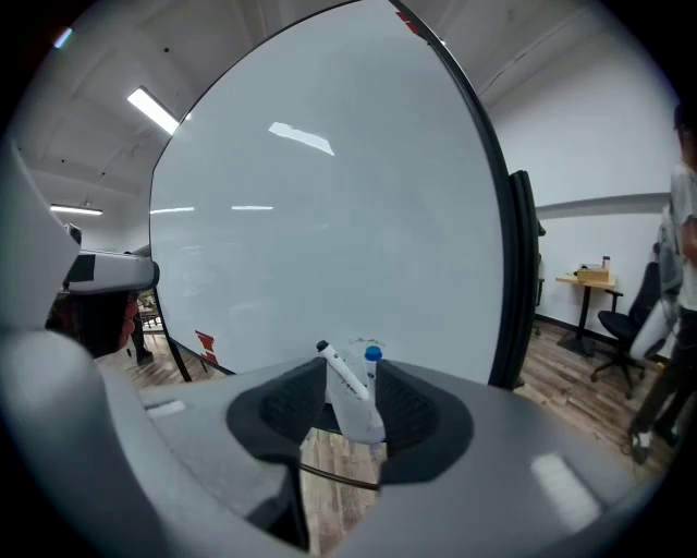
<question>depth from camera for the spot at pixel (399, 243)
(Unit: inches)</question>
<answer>approximately 7.0in</answer>
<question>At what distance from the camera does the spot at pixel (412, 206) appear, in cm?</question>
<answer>approximately 16.7cm</answer>
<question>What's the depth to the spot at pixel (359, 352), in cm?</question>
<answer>approximately 21.8cm</answer>
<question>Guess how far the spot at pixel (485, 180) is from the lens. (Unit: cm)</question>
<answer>approximately 13.4cm</answer>
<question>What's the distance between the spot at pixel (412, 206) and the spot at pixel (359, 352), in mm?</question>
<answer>approximately 199mm</answer>
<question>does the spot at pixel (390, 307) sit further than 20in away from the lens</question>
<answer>nope</answer>
